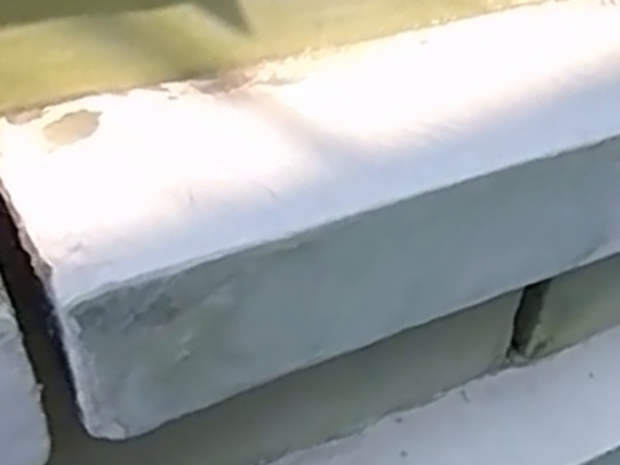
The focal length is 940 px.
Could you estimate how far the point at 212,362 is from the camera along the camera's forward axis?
12.93 inches

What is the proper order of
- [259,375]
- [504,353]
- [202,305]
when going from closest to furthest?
[202,305], [259,375], [504,353]

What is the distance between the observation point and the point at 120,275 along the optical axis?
0.941 ft

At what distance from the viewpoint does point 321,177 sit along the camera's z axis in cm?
32.1

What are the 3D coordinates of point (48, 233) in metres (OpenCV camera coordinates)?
(-0.077, 0.001, 0.299)

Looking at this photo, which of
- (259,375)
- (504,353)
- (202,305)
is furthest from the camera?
(504,353)

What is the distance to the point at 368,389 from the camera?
0.567m

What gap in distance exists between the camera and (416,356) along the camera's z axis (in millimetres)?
567

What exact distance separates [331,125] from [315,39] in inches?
1.79

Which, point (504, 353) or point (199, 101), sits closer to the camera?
point (199, 101)

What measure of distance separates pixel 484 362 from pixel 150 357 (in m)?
0.334

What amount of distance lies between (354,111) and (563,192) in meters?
0.086

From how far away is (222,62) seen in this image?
1.178 ft

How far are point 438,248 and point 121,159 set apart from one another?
0.373ft

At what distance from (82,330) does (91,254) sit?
2.3cm

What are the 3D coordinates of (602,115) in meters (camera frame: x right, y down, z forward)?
(0.112, -0.045, 0.352)

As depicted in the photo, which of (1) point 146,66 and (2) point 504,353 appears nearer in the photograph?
(1) point 146,66

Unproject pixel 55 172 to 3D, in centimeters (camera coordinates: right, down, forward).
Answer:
(-7.9, -1.9, 31.8)

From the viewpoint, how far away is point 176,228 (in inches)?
11.82

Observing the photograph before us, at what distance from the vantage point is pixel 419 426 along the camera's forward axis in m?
0.581

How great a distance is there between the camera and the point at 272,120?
346mm
